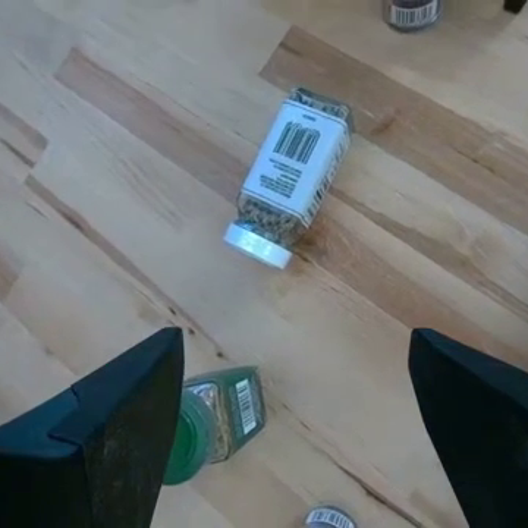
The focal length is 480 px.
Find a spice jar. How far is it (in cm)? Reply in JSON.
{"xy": [302, 148], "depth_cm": 28.6}
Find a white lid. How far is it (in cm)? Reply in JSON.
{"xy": [267, 251], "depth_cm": 28.8}
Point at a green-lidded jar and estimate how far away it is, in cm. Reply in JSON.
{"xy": [222, 417], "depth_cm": 24.5}
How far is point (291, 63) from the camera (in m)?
0.339
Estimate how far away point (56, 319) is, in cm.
37.4
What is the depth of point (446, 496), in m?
0.287
